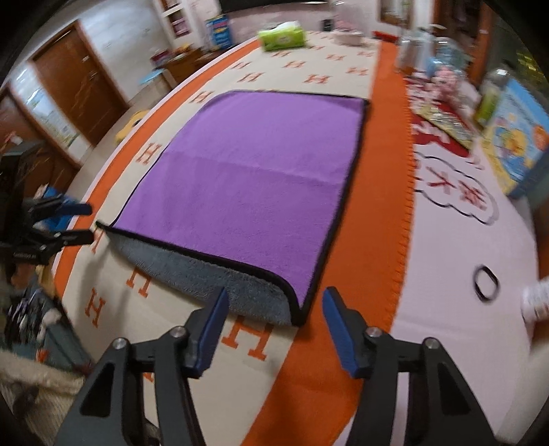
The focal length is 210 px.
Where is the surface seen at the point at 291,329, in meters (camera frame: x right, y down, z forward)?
(0.014, 0.082, 0.171)

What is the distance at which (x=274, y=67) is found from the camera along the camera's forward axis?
379 mm

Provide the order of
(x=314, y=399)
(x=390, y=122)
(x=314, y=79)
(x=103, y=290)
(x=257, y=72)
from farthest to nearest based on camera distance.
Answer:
1. (x=257, y=72)
2. (x=314, y=79)
3. (x=390, y=122)
4. (x=103, y=290)
5. (x=314, y=399)

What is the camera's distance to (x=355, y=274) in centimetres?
18.2

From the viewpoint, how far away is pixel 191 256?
18.5 cm

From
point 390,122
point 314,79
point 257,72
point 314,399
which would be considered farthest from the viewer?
point 257,72

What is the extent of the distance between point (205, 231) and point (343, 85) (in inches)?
14.21

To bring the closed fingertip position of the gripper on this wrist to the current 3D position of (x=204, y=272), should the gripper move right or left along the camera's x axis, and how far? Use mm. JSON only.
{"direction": "left", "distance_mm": 65}

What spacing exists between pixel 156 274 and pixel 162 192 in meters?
0.122

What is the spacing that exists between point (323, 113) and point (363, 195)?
5.97 inches

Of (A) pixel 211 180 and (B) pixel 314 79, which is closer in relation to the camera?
(A) pixel 211 180

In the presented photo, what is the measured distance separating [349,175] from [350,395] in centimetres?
22.7

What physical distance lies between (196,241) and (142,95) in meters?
3.761

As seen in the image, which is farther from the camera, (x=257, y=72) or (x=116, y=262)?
(x=257, y=72)

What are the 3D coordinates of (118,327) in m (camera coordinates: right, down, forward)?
(-0.198, 0.115, 0.191)

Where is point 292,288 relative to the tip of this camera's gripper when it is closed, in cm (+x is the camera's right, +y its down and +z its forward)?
(1.1, 0.3, 2.5)

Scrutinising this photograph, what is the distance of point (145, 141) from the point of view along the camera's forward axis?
13.08 inches

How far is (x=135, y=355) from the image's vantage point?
0.205ft

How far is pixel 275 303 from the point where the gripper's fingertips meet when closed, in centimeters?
3.5

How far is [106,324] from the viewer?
0.635 ft

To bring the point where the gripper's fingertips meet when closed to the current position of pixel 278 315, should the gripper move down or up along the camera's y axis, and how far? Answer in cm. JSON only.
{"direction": "down", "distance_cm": 2.7}

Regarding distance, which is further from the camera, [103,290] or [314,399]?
[103,290]

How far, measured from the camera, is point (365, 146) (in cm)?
23.9

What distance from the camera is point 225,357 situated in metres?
0.168

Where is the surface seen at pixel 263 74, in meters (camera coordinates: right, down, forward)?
(-0.028, -0.360, 0.367)

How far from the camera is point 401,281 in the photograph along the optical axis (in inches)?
6.75

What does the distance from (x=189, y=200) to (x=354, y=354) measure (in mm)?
238
